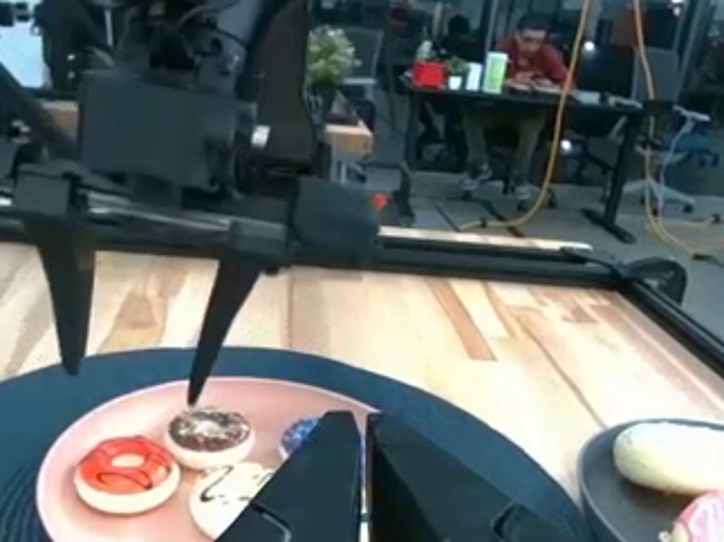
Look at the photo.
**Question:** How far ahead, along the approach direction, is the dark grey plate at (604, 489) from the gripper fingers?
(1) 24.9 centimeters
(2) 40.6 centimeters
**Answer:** (1)

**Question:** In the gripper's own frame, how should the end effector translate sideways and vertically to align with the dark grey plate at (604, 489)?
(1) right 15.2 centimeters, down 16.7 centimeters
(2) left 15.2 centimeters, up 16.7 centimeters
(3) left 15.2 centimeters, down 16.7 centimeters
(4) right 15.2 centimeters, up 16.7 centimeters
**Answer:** (1)

